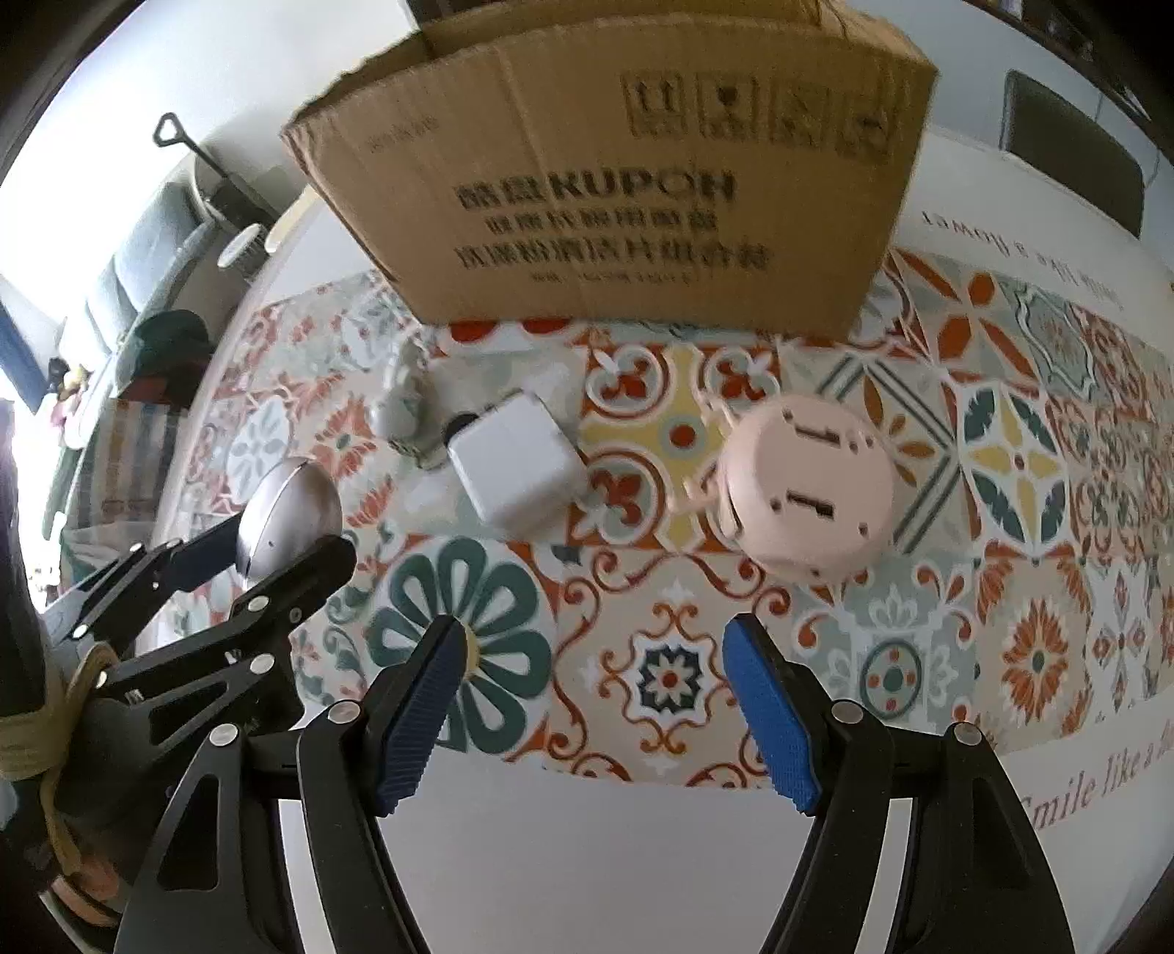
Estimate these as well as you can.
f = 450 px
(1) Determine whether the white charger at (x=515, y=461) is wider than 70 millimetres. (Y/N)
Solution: N
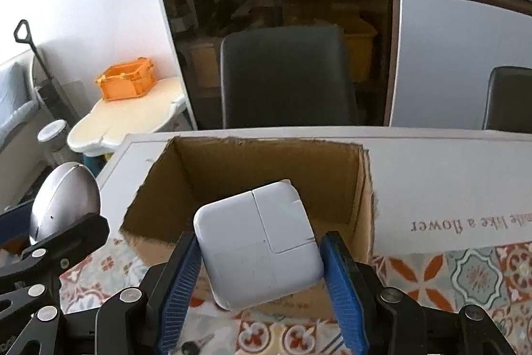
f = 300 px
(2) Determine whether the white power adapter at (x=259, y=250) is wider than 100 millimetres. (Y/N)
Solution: N
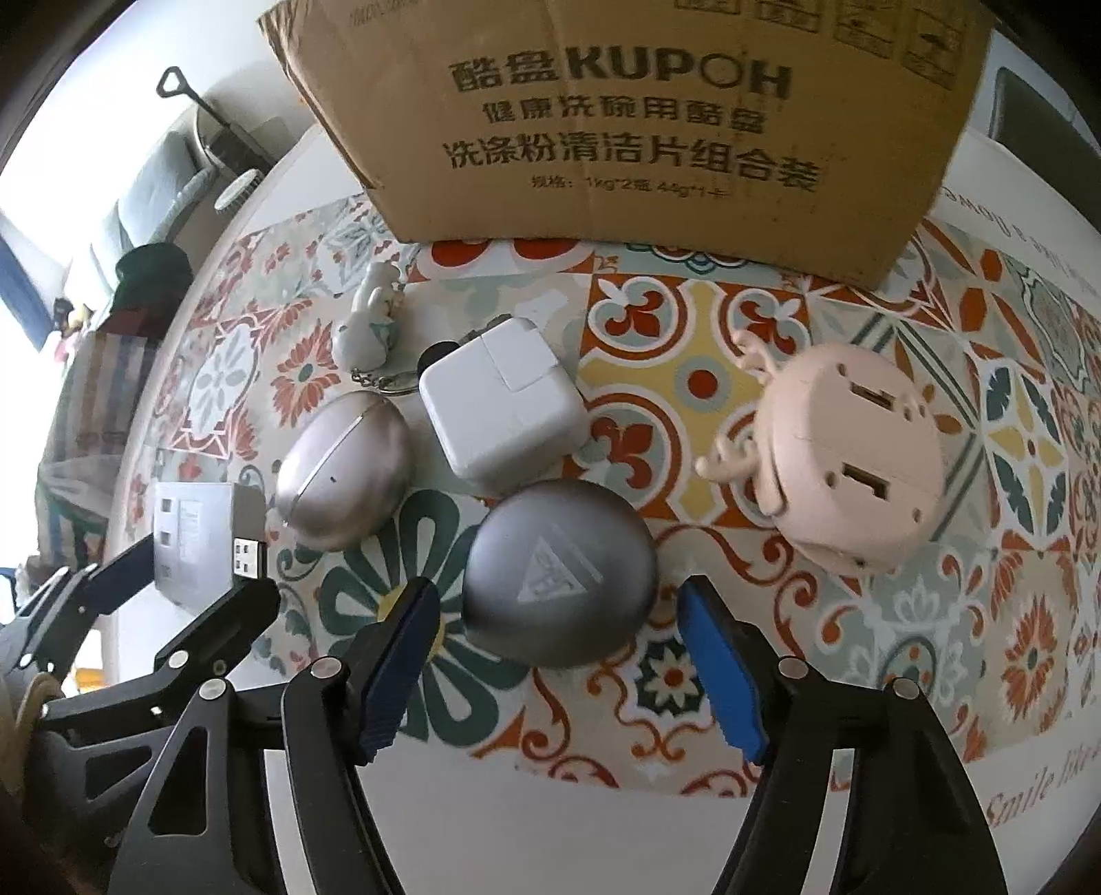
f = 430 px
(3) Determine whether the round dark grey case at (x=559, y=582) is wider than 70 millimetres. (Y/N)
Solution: N
